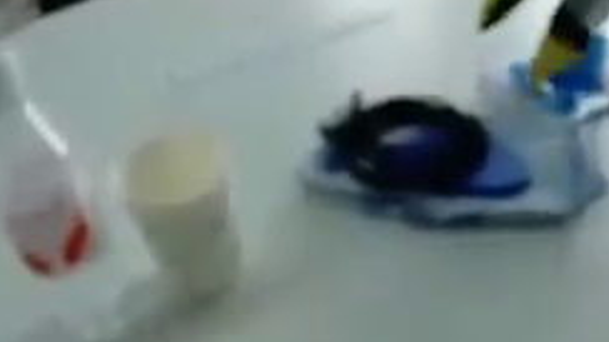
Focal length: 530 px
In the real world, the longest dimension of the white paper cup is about 0.10 m.
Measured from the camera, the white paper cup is 0.29 m away.
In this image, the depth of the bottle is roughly 0.21 m.
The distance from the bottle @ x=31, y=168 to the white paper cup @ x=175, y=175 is 0.09 m.
